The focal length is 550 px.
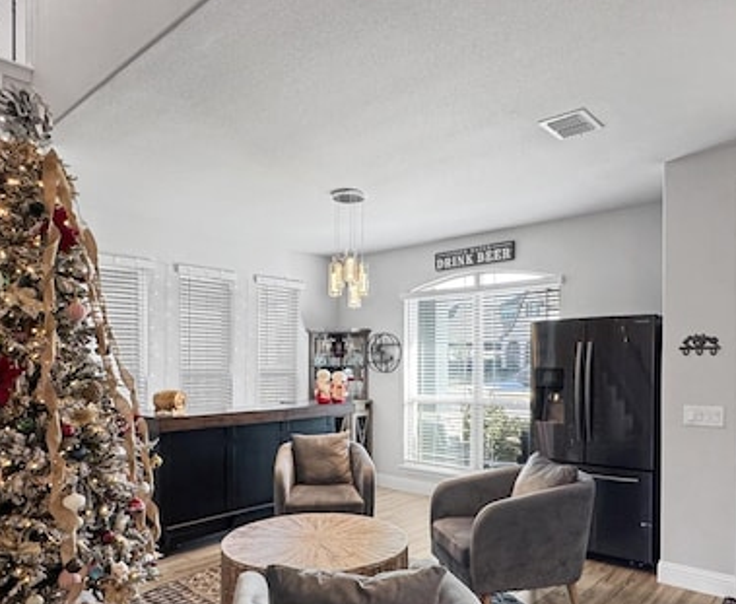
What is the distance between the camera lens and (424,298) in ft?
20.4

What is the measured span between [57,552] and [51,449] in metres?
0.42

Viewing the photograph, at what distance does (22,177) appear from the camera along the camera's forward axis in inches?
95.0

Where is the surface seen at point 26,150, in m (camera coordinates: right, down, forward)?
(-1.42, -0.61, 2.46)

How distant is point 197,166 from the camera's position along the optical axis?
392 centimetres

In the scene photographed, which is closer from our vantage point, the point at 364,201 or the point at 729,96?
the point at 729,96

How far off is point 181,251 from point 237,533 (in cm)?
343

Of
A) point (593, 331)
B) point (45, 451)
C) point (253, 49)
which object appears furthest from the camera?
point (593, 331)

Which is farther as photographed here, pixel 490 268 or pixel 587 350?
pixel 490 268

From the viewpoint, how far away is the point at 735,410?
3244mm

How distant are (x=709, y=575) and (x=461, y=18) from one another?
11.1 ft

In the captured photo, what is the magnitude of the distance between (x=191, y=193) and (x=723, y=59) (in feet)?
11.5

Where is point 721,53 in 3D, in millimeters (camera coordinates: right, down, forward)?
(1516, -1037, 2540)

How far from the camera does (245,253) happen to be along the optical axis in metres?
6.07

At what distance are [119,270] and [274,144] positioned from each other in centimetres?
234

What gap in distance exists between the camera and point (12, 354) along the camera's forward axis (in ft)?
7.22

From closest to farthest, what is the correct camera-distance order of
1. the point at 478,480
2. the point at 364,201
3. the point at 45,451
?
1. the point at 45,451
2. the point at 478,480
3. the point at 364,201

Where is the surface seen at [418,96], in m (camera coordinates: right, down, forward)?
(0.25, -0.99, 2.93)

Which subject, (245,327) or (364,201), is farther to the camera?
(245,327)

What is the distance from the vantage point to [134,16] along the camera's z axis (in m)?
2.67

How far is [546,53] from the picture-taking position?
8.35ft

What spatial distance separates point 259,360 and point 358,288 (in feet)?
7.65

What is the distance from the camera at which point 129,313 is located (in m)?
5.07
